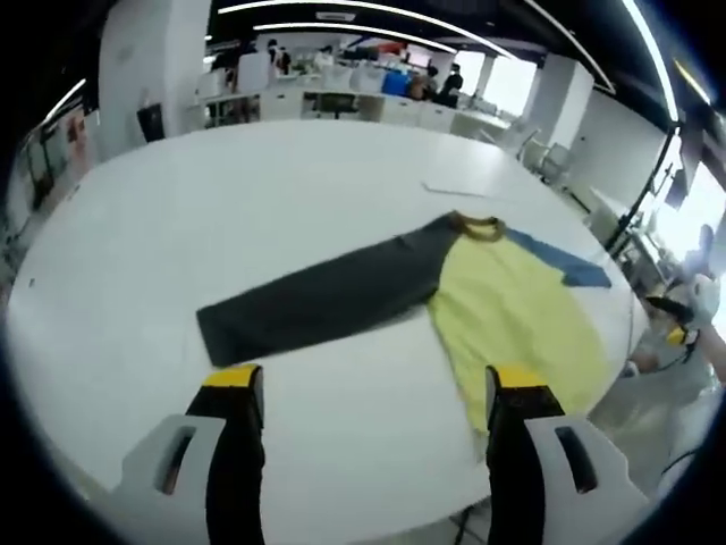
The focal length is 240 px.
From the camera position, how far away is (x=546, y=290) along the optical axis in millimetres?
373

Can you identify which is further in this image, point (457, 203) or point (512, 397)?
point (457, 203)

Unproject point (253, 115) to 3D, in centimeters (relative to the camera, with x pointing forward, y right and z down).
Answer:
(213.1, -137.6, -173.8)

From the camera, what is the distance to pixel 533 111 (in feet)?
10.073

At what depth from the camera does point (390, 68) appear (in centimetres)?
448.1

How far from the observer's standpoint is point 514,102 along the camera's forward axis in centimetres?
416.6

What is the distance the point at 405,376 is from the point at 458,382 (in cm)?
6.5

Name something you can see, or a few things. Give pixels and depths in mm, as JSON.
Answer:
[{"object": "white table", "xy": [227, 227], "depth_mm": 356}, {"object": "dark grey sleeve", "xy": [329, 301], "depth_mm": 293}, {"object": "thin pale rectangle", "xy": [477, 182], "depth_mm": 656}, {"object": "garment", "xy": [499, 307], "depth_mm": 329}]

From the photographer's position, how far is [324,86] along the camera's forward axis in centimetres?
177.5

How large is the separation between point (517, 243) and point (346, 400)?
1.510 ft

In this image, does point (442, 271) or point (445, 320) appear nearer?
point (445, 320)

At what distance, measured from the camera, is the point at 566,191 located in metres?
3.667

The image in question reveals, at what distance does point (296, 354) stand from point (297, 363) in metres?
0.011

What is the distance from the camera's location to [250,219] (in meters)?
0.378

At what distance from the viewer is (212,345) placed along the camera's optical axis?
8.68 inches

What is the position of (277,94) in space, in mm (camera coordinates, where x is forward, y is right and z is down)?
(1653, -865, -1552)

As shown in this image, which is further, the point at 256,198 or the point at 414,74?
the point at 414,74

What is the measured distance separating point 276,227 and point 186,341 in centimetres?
23.0
